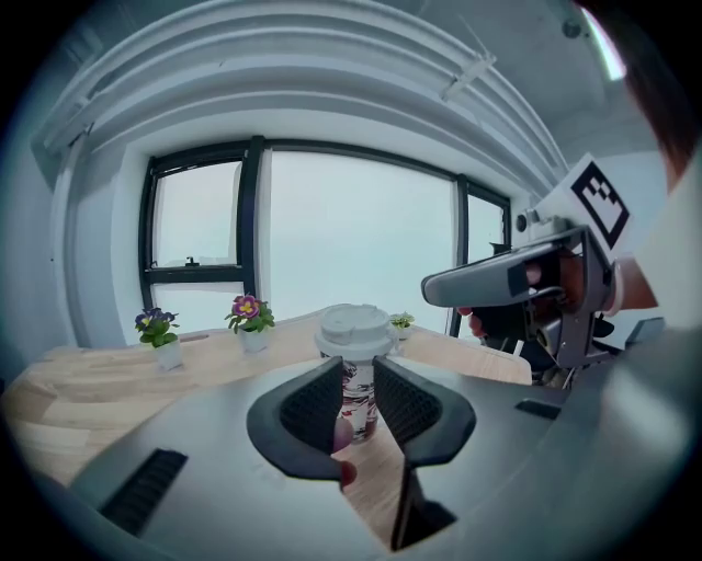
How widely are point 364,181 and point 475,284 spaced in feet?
3.993

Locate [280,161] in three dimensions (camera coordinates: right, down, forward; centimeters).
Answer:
(-49.4, -79.4, 92.1)

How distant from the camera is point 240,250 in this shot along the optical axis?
875mm

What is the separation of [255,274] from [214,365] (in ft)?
2.342

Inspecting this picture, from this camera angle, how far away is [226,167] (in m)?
0.805

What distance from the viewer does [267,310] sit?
402 millimetres

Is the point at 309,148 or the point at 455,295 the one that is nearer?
the point at 455,295

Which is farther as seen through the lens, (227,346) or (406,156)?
(406,156)

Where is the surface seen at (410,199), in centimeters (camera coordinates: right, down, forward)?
(44.5, -62.2, 118.4)

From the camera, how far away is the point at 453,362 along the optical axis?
35.7 cm

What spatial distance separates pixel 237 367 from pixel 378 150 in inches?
56.32

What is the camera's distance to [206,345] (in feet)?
1.223

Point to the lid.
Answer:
(353,328)

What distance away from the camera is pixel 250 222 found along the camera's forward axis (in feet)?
2.815

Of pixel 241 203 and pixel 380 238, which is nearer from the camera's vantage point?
pixel 241 203

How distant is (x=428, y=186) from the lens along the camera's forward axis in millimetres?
1212

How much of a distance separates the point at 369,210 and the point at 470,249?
102.8 cm

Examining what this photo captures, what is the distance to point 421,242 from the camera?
49.35 inches
